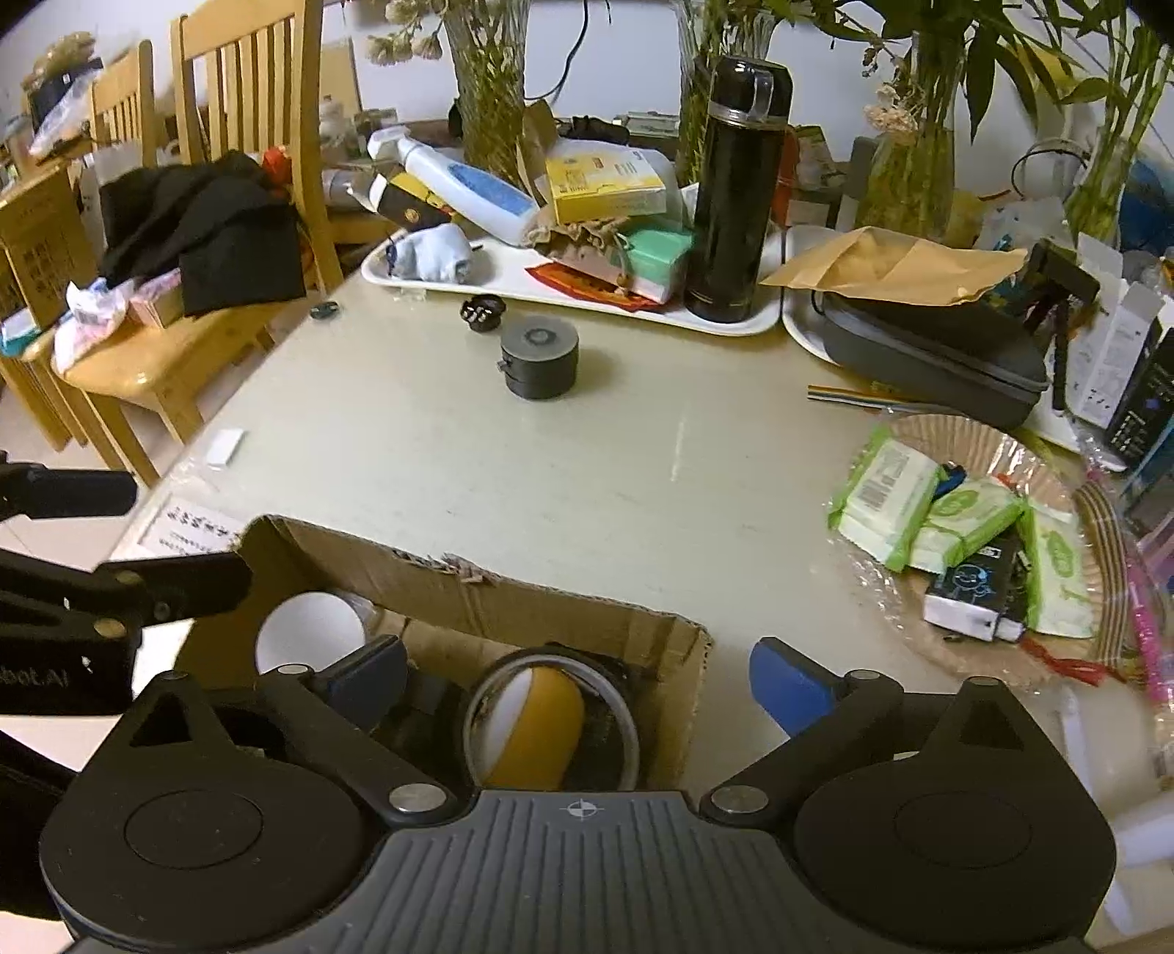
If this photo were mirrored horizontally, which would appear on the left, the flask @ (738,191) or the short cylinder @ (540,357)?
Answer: the flask
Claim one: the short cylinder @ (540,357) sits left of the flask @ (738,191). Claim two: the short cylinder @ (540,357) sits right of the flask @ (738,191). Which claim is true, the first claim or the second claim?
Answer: the first claim
